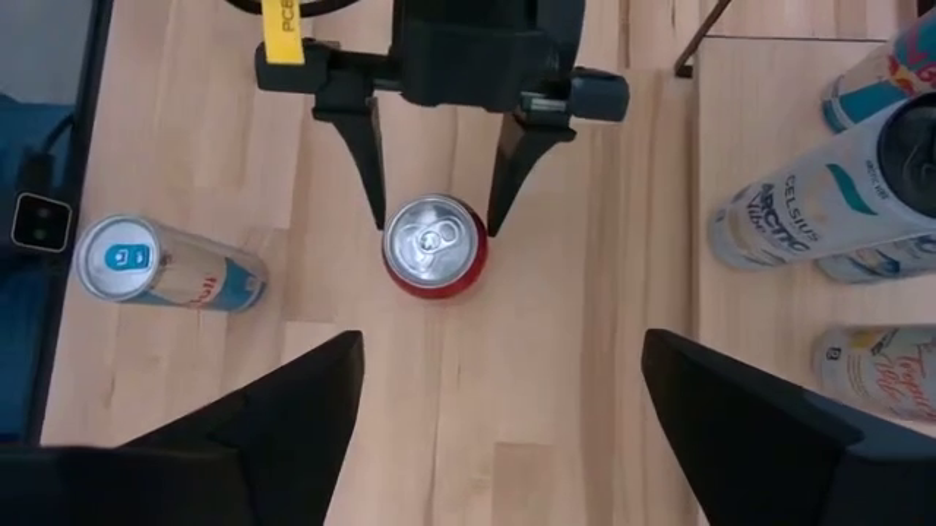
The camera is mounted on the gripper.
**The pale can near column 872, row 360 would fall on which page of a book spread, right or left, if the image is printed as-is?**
right

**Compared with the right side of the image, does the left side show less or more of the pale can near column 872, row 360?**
less

